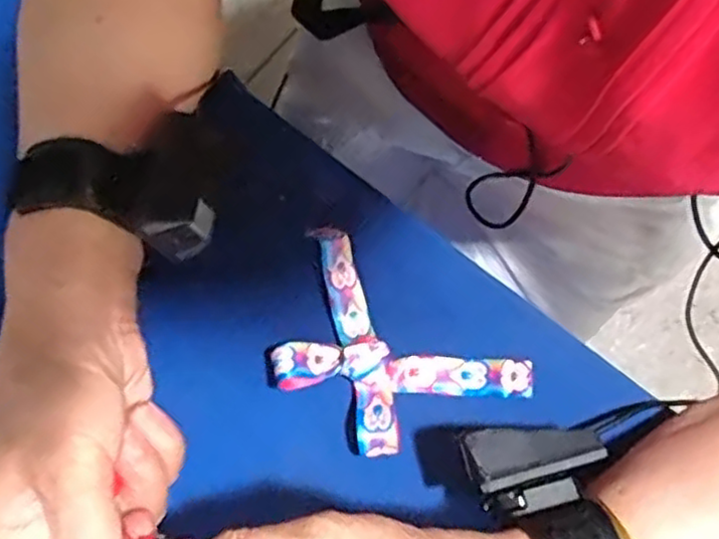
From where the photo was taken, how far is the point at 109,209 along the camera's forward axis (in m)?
0.32

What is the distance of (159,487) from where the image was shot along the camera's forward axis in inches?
12.12

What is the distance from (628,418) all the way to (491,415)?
2.83 inches

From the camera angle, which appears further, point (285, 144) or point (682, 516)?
point (285, 144)

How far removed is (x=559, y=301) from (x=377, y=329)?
0.21m

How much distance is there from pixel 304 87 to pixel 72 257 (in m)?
0.33

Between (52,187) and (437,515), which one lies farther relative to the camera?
(437,515)

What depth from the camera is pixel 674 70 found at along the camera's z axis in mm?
277

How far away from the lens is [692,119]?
28.6cm

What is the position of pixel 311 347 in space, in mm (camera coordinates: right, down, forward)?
(-25, 41, 371)

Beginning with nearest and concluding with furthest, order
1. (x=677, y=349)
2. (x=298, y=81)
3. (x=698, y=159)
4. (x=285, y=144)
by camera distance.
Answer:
(x=698, y=159) < (x=285, y=144) < (x=298, y=81) < (x=677, y=349)

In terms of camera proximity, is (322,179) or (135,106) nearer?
(135,106)

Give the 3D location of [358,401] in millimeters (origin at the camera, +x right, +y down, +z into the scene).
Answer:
(0, 68, 366)

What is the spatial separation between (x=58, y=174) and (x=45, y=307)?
6.6 centimetres

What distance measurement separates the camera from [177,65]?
0.36 m

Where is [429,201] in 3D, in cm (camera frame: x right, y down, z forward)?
(5.8, -5.6, 58.6)

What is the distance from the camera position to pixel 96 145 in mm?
323

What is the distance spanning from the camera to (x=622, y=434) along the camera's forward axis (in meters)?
0.36

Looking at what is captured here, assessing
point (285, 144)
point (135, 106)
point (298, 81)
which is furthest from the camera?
point (298, 81)

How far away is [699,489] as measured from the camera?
0.30 m

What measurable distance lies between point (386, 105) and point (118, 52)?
24.9 cm

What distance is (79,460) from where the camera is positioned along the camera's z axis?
266mm

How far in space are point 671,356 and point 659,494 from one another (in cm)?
81.9
